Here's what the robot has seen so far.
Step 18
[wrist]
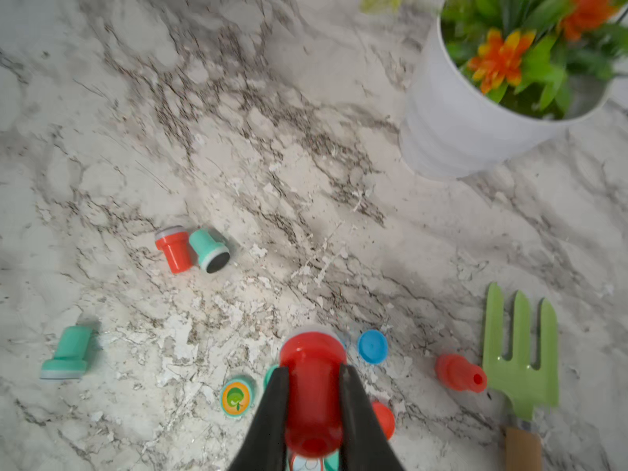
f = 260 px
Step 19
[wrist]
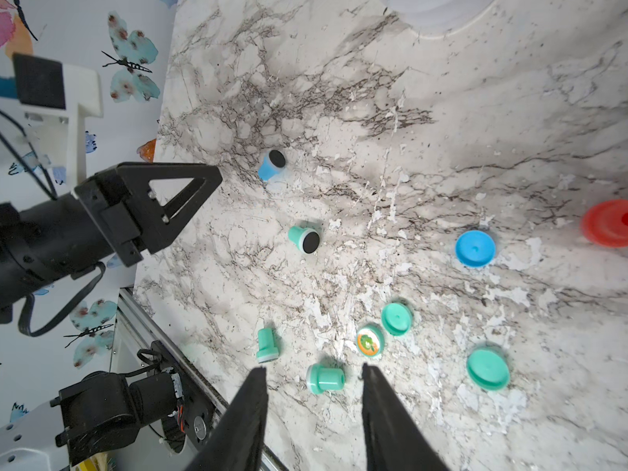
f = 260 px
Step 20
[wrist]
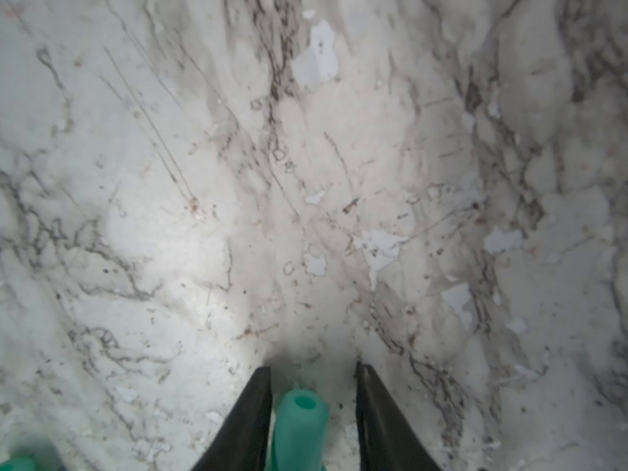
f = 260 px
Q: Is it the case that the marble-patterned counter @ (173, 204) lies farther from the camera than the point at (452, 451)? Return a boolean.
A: false
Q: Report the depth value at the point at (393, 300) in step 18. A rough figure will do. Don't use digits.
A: twenty-five centimetres
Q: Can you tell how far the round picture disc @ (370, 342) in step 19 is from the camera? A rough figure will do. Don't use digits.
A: twenty-five centimetres
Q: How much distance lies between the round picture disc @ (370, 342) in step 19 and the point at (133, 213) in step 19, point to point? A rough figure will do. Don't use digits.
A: twenty-two centimetres
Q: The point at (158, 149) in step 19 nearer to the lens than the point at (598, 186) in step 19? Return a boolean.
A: false
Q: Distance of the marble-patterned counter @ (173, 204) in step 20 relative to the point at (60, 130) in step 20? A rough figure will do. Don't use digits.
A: four centimetres
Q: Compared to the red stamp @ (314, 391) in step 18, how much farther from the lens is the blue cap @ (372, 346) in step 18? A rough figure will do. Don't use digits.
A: sixteen centimetres
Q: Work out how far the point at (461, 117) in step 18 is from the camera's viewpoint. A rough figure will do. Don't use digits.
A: twenty centimetres
